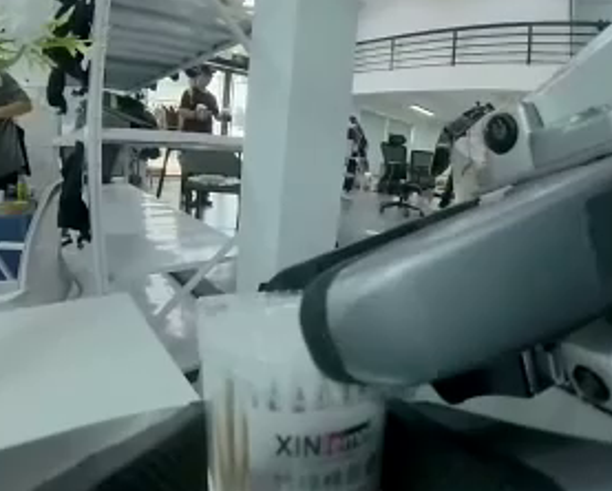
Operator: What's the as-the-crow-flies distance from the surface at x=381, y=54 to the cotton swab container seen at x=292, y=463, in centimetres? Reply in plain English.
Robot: Measured point to point, the surface at x=381, y=54 and the cotton swab container seen at x=292, y=463 are 750.4 centimetres apart.
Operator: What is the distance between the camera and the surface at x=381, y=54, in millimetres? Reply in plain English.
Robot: The range from the camera to the surface at x=381, y=54 is 6236 millimetres.
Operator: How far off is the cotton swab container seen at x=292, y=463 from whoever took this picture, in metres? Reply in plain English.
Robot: In camera coordinates, the cotton swab container seen at x=292, y=463 has a depth of 0.071 metres.
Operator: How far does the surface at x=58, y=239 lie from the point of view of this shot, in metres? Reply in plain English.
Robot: The estimated depth of the surface at x=58, y=239 from the camera is 1.003 metres.
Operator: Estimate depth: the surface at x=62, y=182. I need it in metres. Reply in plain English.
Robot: The surface at x=62, y=182 appears at a camera distance of 0.745 metres.
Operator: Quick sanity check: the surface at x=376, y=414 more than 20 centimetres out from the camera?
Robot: no
